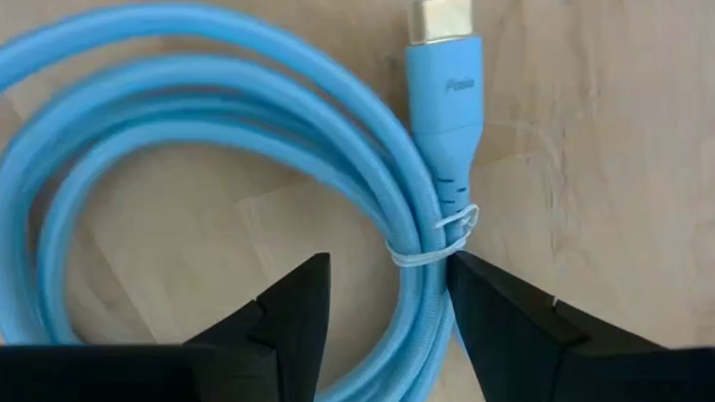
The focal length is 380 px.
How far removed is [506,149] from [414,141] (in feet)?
0.099

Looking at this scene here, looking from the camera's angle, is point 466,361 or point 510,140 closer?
point 510,140

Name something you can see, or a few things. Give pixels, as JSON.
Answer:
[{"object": "light-blue USB cable coil", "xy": [199, 127]}, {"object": "thin tie", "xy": [438, 236]}]

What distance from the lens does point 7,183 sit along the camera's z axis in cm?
9.5

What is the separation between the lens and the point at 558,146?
109mm

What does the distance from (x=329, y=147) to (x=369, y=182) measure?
0.014 meters

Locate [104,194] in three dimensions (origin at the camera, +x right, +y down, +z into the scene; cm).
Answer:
(-6.9, -0.2, 10.2)

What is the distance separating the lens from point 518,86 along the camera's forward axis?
102 mm

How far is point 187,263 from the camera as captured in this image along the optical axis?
0.373 ft

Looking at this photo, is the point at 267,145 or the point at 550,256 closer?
the point at 267,145

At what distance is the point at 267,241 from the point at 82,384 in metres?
0.077

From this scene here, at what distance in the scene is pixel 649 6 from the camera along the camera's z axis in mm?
97

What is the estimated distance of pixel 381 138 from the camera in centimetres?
9.3

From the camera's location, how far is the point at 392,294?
0.124 meters

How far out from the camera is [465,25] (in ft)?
0.285

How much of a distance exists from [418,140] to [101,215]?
0.089 metres

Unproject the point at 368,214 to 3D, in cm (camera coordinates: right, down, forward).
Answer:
(0.3, 0.4, 10.1)
